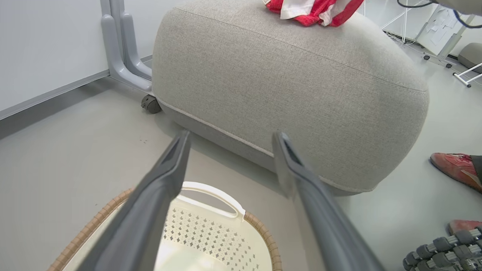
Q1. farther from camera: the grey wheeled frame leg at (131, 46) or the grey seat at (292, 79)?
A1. I'd go with the grey wheeled frame leg.

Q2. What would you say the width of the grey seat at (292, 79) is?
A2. 30.0 centimeters, roughly.

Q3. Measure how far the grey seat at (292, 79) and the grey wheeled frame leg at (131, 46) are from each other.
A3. Estimated: 55.1 centimeters.

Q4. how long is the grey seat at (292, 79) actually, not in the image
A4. 52.4 centimeters.

